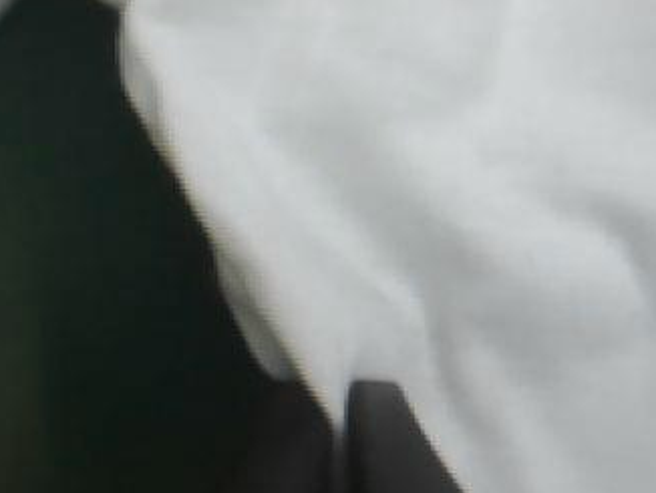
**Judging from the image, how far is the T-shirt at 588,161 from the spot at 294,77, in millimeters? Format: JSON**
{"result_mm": 45}

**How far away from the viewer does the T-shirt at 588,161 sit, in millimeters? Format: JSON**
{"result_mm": 145}

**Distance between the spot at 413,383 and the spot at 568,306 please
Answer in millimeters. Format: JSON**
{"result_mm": 25}

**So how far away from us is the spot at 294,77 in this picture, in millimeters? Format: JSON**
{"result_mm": 139}

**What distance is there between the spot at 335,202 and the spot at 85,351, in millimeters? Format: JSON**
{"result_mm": 43}

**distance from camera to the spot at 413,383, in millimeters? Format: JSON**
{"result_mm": 146}

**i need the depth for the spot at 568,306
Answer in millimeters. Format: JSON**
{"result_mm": 145}

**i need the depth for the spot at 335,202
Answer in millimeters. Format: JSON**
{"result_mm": 142}

